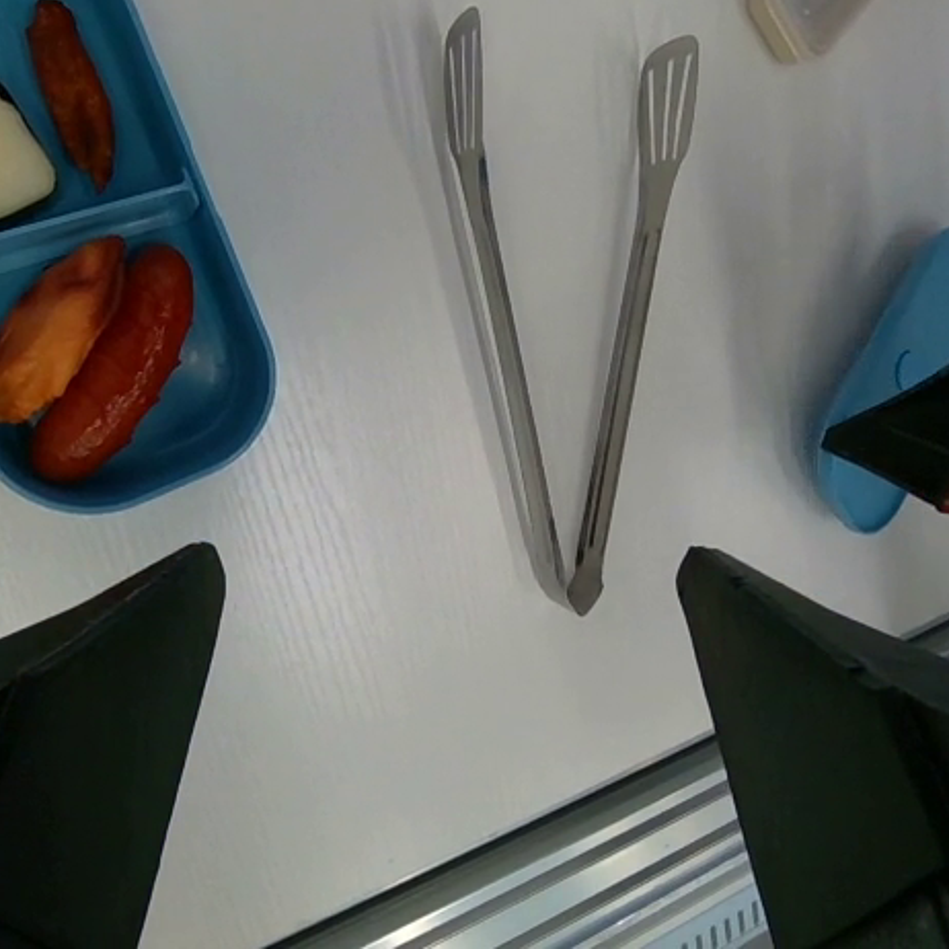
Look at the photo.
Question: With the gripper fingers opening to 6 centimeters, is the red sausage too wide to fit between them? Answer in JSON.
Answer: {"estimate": false}

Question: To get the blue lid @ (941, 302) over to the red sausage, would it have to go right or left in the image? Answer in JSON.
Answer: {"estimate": "left"}

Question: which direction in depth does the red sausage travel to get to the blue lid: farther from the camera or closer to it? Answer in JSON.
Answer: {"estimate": "farther"}

